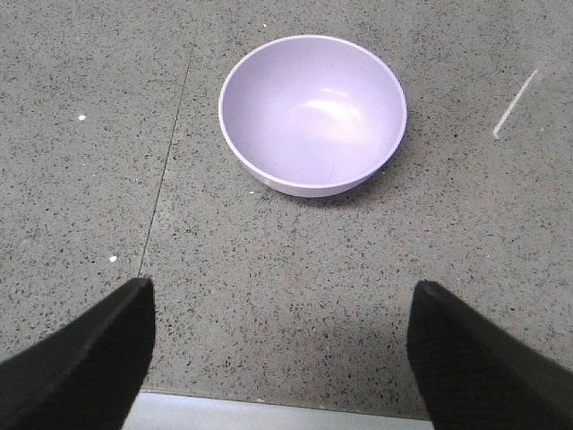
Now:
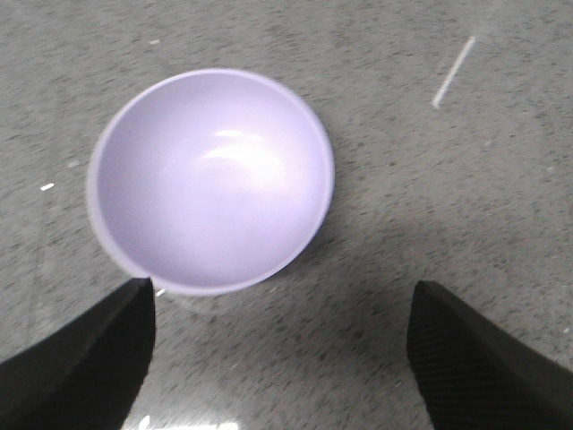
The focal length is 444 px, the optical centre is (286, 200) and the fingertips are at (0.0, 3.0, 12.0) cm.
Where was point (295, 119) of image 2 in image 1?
[386, 86]
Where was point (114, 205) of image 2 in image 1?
[232, 123]
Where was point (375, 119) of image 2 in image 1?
[442, 100]
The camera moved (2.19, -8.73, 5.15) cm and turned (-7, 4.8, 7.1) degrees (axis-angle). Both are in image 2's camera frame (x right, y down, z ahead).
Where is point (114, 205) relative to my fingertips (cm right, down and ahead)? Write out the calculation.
Same point in image 1: (232, 123)
Lens distortion: small
Corrected for the turn = (232, 123) rotated by (7, -4.8, -7.1) degrees = (179, 74)
Parallax in y = 74 - 205 = -131 px
Pixels from centre = 74 - 200 = -126 px
Depth = (focal length * move down - pixels from centre * move ahead) / parallax = (444 * (-8.73) - (-126) * 5.15) / (-131) = (-3876.12 - (-648.9)) / (-131) = -3227.22 / (-131) = 24.6 cm
Right of the camera = (x - centre x) * depth / focal length = (114 - 286) * 24.6 / 444 = -9.5 cm
Down from the camera = (y - centre y) * depth / focal length = (205 - 200) * 24.6 / 444 = 0.3 cm
From the fingertips = (right, down, depth) - fingertips = (-9.5, 0.3, 24.6) - (0.0, 3.0, 12.0) = (-9.5, -2.7, 12.6) cm
If I closed now, would that point be between the fingertips? no
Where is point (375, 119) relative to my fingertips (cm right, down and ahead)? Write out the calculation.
Same point in image 1: (442, 100)
Lens distortion: small
Corrected for the turn = (442, 100) rotated by (7, -4.8, -7.1) degrees = (389, 28)
Parallax in y = 28 - 119 = -91 px
Pixels from centre = 28 - 200 = -172 px
Depth = (focal length * move down - pixels from centre * move ahead) / parallax = (444 * (-8.73) - (-172) * 5.15) / (-91) = (-3876.12 - (-885.8)) / (-91) = -2990.32 / (-91) = 32.9 cm
Right of the camera = (x - centre x) * depth / focal length = (375 - 286) * 32.9 / 444 = 6.6 cm
Down from the camera = (y - centre y) * depth / focal length = (119 - 200) * 32.9 / 444 = -6.0 cm
From the fingertips = (right, down, depth) - fingertips = (6.6, -6.0, 32.9) - (0.0, 3.0, 12.0) = (6.6, -9.0, 20.9) cm
If I closed now, would that point be between the fingertips? no
